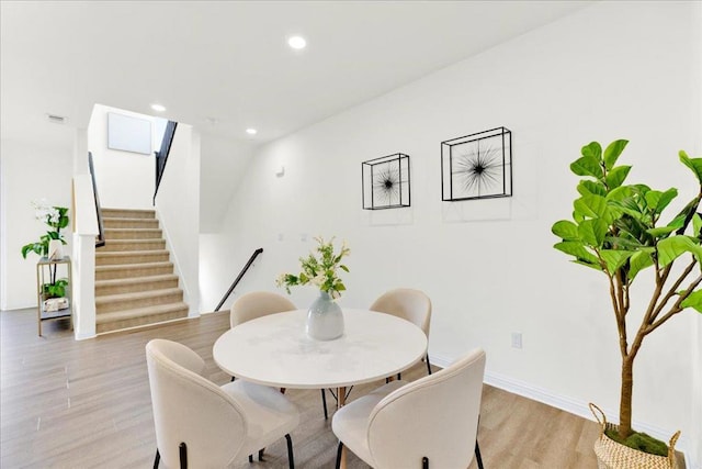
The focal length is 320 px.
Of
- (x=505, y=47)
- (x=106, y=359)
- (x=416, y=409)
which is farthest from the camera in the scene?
(x=106, y=359)

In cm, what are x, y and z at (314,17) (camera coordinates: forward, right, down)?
(214, -25, -147)

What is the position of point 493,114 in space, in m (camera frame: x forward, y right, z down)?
(2.51, 1.13, -0.95)

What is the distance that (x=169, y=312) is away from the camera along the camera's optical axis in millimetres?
4367

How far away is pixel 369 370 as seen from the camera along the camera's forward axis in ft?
4.16

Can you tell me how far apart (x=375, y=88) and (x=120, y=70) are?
232 cm

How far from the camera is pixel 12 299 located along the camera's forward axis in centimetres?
503

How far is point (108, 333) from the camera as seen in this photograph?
12.5 feet

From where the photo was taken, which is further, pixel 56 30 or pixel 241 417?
pixel 56 30

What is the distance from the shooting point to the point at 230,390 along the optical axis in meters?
1.59

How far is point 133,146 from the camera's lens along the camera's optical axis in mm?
6145

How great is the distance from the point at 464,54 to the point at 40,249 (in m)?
5.55

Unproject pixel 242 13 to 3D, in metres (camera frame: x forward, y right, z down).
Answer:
(2.10, -0.72, -1.46)

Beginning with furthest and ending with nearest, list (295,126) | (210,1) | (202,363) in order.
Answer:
(295,126)
(210,1)
(202,363)

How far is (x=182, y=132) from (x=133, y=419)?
4189mm

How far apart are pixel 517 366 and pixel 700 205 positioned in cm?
147

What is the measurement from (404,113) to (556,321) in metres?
2.22

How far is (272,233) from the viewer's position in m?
4.86

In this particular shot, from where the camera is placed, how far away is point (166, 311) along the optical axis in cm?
434

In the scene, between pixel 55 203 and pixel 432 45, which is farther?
pixel 55 203

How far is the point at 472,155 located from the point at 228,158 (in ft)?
12.7

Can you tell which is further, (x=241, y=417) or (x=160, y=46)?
(x=160, y=46)

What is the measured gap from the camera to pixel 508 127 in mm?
2420
